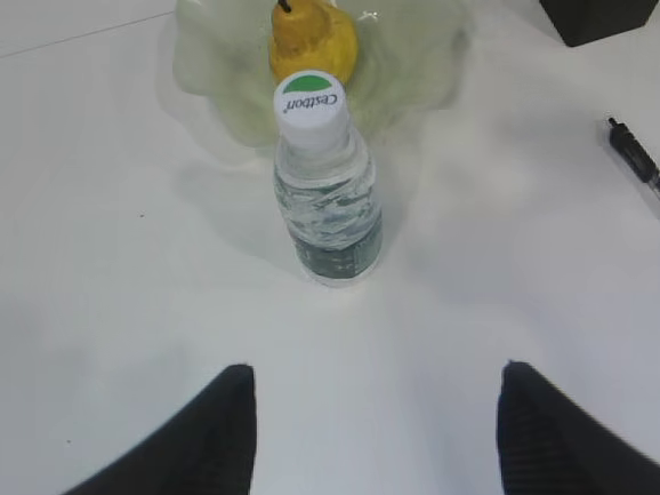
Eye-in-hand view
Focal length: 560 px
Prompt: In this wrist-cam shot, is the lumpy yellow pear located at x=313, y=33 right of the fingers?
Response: no

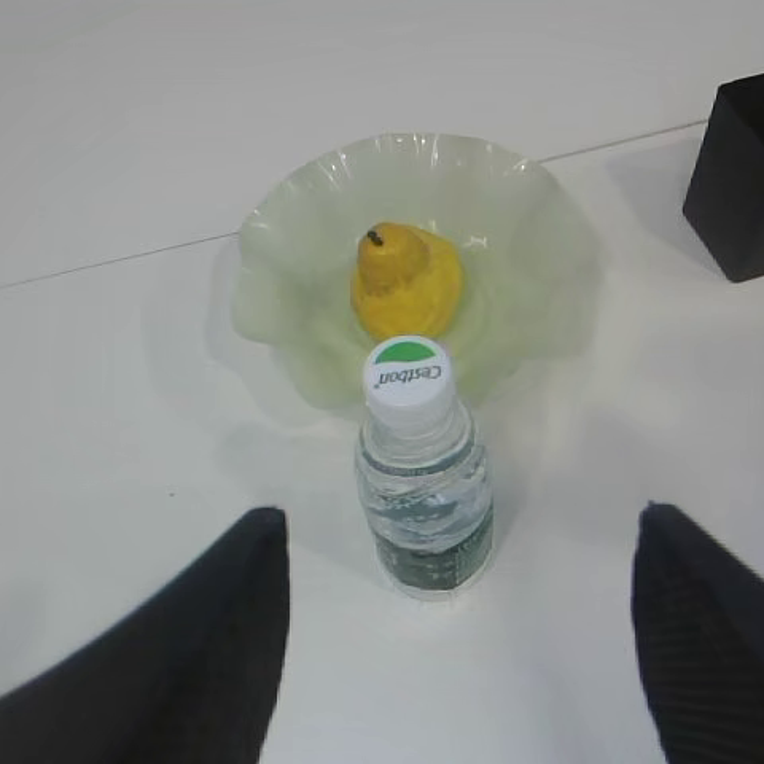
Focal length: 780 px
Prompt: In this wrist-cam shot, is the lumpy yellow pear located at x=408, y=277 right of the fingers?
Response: no

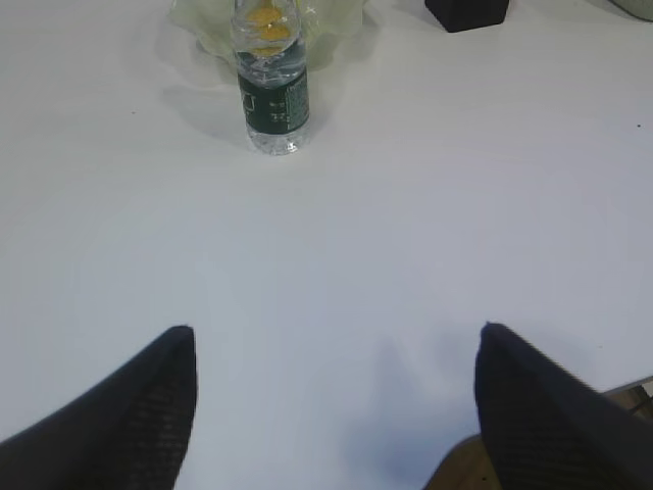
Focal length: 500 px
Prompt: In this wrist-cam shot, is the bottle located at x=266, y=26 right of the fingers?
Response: no

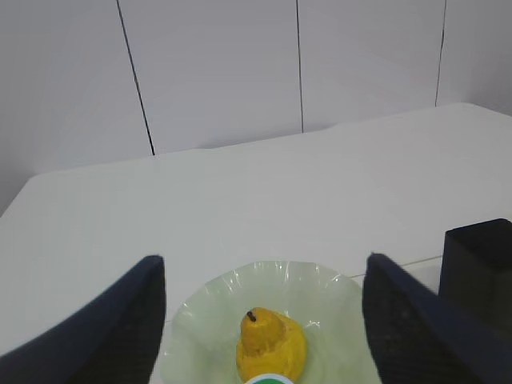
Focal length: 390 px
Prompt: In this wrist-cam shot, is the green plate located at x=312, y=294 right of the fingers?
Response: yes

